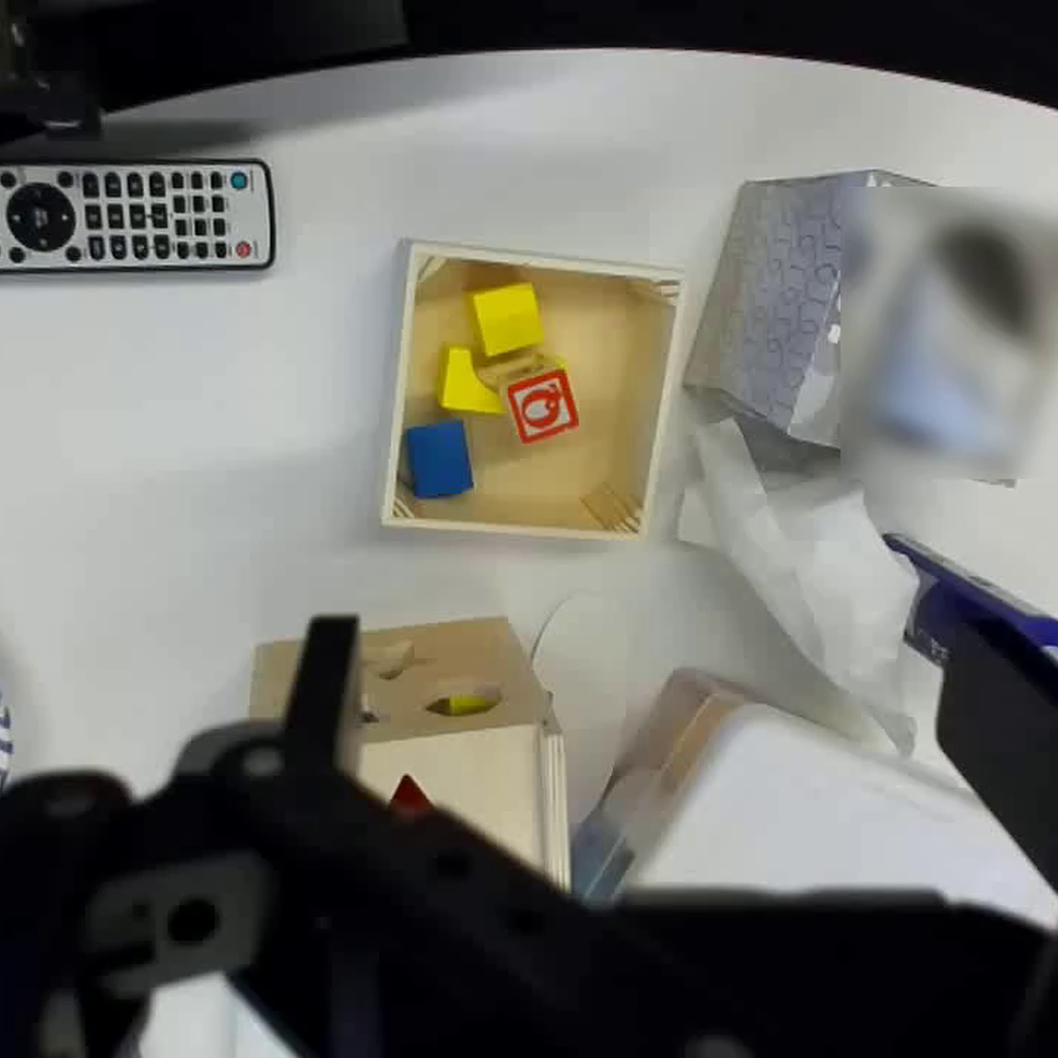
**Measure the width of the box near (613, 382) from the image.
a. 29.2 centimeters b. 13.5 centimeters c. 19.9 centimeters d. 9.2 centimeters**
b

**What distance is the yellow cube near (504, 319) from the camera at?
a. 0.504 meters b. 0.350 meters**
a

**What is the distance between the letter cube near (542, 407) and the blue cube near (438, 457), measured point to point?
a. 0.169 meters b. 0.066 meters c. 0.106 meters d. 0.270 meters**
b

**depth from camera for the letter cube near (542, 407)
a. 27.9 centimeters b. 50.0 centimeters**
b

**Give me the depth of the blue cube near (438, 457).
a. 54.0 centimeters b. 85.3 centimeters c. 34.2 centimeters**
a

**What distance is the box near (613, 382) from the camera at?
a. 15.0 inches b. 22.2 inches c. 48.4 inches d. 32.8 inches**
b

